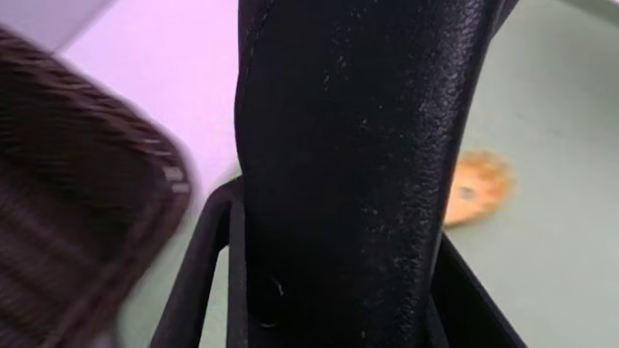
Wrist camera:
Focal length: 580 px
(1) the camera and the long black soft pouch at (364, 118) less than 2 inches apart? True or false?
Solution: False.
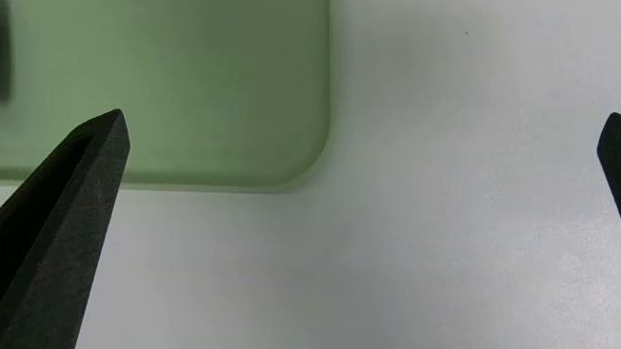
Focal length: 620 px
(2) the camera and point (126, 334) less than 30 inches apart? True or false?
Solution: True.
